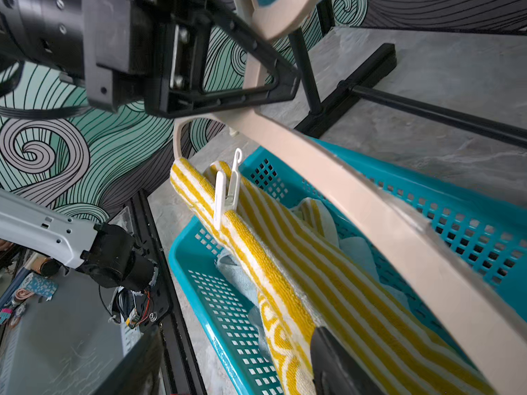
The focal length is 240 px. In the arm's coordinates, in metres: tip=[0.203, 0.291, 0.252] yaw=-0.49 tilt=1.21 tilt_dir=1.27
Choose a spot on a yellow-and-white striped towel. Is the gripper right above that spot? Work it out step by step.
Yellow-and-white striped towel: pixel (308, 275)
Where the gripper would land: (334, 393)
Error right in the image: about 0.018 m (measured parallel to the ground, though from here the point appears left of the landing spot)
Error up in the image: about 0.073 m
Image right, in the arm's axes = (cos(yaw), sin(yaw)) = (cos(-0.49), sin(-0.49)) = (0.882, -0.471)
Image up, in the arm's axes = (-sin(yaw), cos(yaw)) = (0.471, 0.882)
Move = error right * image right + error up * image up = 0.018 * (0.882, -0.471) + 0.073 * (0.471, 0.882) = (0.050, 0.056) m
Goal = tip + move = (0.203, 0.291) + (0.050, 0.056) = (0.253, 0.347) m
Distance to move = sqrt(0.050^2 + 0.056^2) = 0.075 m
Lined up (within 0.02 m)? 0.075 >= 0.02, so no
